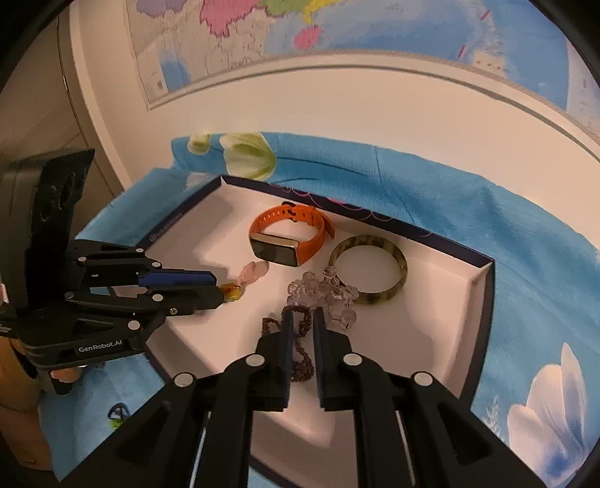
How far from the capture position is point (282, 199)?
224 mm

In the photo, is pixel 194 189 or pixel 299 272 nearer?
pixel 299 272

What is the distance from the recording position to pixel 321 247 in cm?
19.2

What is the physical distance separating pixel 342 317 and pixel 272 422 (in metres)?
0.081

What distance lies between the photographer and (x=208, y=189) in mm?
250

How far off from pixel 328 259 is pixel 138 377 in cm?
18.9

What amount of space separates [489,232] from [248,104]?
13.84 inches

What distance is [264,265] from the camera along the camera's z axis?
186 millimetres

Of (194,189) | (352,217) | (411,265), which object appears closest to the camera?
(411,265)

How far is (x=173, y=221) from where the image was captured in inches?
8.87

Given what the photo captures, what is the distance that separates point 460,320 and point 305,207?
0.532 feet

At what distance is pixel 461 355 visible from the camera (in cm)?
11.5

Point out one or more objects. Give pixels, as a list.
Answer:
- green bangle [369, 270]
- clear crystal bracelet [326, 295]
- map [263, 38]
- dark beaded chain [300, 356]

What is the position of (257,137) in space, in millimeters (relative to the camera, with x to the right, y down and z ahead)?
(-64, -178, 297)

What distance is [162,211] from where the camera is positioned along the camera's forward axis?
28.1cm

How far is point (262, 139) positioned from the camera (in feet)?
0.959

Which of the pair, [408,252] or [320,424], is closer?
[320,424]

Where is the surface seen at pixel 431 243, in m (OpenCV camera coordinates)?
(0.099, -0.012, 0.156)
